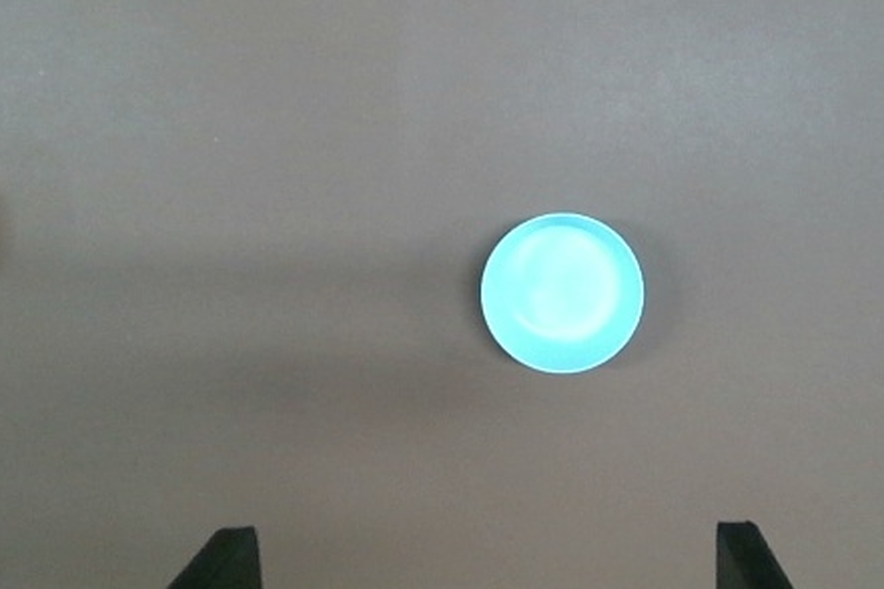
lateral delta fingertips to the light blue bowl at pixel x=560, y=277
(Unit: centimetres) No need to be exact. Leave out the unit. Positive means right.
3
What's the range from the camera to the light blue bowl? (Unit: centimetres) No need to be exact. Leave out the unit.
61
